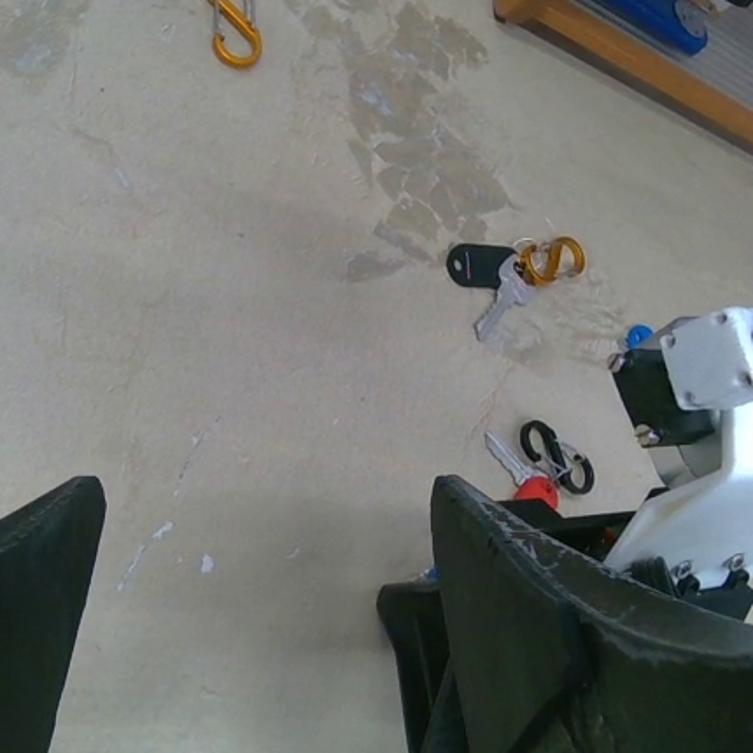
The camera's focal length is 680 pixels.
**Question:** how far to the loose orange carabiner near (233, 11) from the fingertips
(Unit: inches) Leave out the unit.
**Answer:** 9.7

